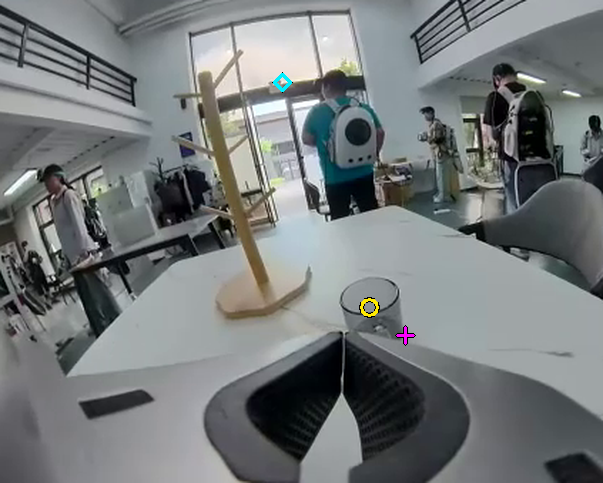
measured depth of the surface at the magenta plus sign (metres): 0.19
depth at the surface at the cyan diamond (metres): 3.65
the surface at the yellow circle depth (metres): 0.17
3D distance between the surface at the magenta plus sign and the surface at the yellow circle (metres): 0.06
